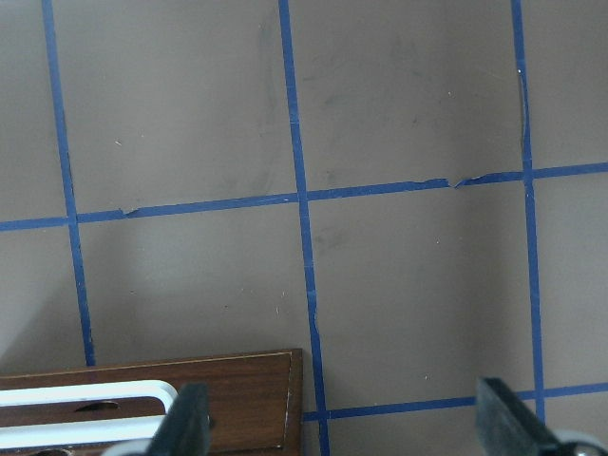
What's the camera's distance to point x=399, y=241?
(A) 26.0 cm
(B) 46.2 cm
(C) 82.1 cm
B
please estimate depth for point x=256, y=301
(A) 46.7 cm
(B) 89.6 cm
A
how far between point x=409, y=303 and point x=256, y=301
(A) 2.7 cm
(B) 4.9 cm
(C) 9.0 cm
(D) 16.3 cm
D
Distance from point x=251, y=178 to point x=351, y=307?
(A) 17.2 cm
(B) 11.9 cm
A
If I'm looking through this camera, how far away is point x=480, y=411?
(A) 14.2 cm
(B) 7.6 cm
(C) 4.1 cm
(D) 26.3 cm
A
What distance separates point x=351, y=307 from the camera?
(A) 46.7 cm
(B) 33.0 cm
A
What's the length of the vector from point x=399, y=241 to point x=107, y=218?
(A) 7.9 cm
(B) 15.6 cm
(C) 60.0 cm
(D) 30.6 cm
D
